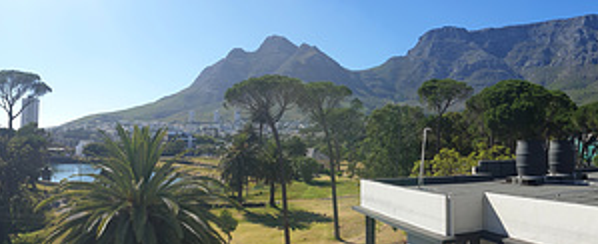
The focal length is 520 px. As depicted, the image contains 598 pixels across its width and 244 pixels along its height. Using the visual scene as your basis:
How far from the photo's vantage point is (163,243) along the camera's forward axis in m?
16.9

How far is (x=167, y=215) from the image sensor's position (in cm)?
1660

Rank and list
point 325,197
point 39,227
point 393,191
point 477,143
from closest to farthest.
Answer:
point 393,191, point 39,227, point 477,143, point 325,197

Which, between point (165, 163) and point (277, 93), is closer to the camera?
point (165, 163)

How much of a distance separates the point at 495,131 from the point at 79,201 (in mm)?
50356

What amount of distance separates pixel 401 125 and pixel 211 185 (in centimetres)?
4571

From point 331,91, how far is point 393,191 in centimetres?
3958

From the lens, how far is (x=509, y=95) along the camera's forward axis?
5880 centimetres

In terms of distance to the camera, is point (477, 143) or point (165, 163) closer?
point (165, 163)

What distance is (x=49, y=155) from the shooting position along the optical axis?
6060 cm

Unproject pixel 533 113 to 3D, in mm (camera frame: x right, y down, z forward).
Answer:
(24331, -754, 56748)

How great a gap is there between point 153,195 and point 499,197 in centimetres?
1036

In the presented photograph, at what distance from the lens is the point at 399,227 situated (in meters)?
14.6

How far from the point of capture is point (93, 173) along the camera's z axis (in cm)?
1737

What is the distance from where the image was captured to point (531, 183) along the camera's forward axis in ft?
57.5

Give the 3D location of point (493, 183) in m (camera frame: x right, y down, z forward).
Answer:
(6.98, 2.27, 19.32)

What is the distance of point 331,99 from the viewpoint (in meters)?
55.0

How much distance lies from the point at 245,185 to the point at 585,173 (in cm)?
5048

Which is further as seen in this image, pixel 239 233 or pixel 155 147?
pixel 239 233

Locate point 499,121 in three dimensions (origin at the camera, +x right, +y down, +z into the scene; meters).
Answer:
(21.08, 0.07, 57.27)

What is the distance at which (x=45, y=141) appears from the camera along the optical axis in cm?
5832

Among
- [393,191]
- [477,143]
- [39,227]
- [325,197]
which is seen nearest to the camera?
[393,191]

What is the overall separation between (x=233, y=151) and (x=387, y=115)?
62.5 ft
